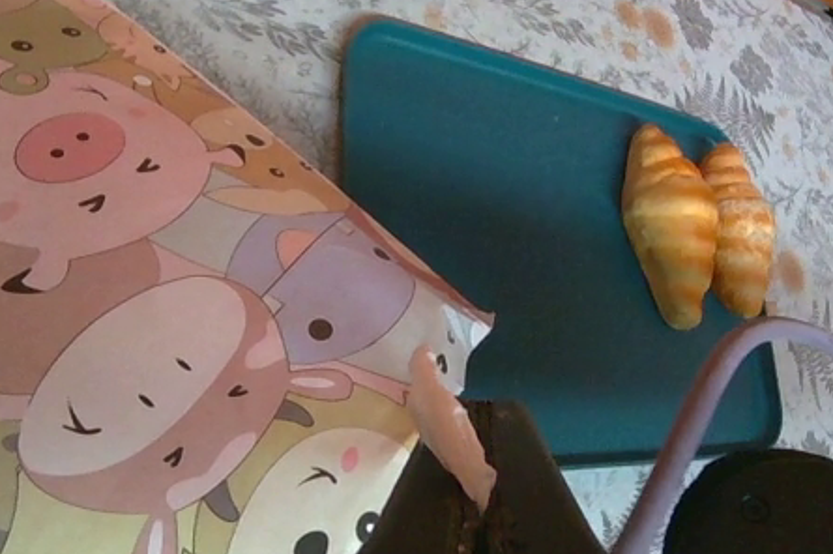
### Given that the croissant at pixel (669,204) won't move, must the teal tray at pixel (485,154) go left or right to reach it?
right

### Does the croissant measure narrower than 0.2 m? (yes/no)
yes

